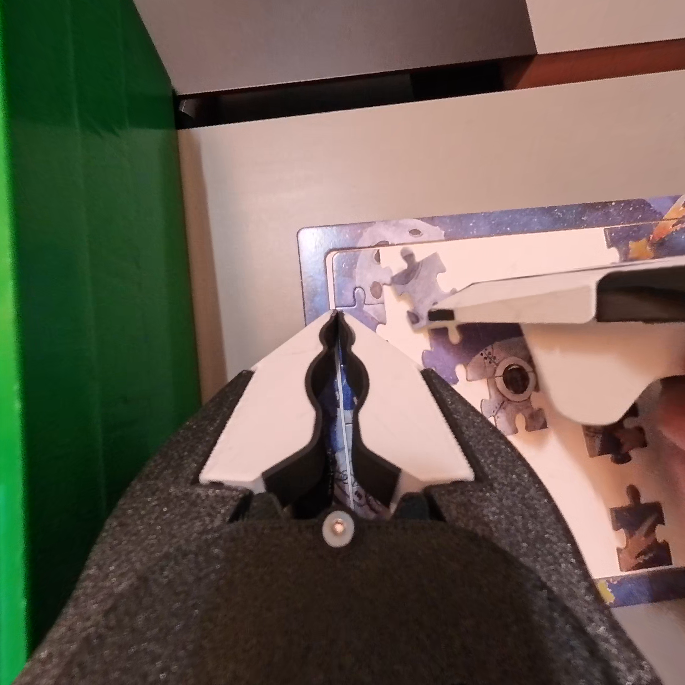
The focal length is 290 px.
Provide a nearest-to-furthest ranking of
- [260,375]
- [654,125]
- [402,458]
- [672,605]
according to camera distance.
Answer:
[402,458] → [260,375] → [672,605] → [654,125]

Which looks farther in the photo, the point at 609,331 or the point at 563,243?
the point at 563,243

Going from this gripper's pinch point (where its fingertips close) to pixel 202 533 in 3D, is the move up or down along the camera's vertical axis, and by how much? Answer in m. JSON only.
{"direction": "down", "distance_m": 0.050}

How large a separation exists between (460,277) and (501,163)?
73 mm

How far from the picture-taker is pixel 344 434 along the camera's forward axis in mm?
152

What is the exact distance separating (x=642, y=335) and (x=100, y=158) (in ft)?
0.602

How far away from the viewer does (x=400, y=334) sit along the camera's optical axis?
6.20 inches

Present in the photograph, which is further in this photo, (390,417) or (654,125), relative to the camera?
(654,125)

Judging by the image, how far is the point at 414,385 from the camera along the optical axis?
89 mm

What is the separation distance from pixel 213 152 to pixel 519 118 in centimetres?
18.0

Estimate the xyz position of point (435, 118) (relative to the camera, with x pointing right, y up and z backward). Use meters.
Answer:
(0.054, 0.131, -0.169)

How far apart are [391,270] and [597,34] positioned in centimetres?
19.7

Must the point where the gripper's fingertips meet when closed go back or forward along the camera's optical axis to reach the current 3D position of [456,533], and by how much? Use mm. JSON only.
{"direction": "back", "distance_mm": 102}

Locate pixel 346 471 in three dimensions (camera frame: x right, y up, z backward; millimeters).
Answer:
(2, -68, -150)

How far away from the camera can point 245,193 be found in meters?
0.162

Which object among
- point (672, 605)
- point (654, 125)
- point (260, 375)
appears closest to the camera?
point (260, 375)

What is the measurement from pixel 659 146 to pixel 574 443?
18.3cm

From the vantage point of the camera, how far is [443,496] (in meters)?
0.061

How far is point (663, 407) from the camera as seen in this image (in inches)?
4.50

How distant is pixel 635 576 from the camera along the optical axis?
14.9 cm

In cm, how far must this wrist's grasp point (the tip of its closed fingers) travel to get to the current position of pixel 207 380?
8.0

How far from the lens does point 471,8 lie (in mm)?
175

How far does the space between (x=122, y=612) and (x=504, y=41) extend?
0.288m

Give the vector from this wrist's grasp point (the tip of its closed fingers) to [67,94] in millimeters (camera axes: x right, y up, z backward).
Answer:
(-74, 52, 75)

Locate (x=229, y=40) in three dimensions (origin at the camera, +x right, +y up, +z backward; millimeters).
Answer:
(-67, 178, -169)

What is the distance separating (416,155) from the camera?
16.7 centimetres

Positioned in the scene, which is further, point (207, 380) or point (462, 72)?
point (462, 72)
